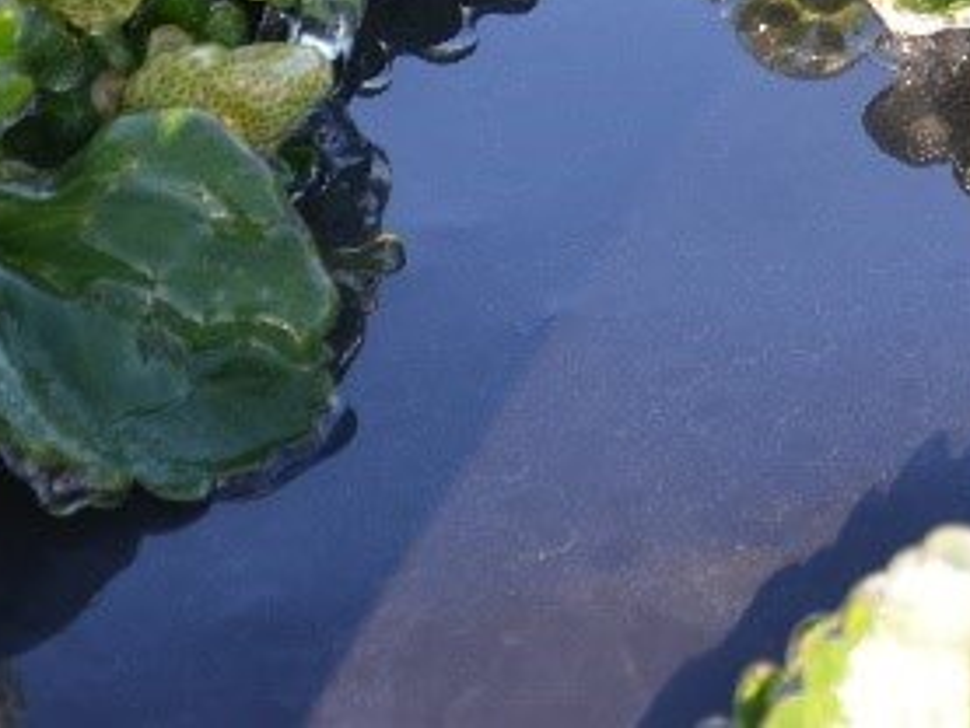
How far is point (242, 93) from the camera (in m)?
1.150
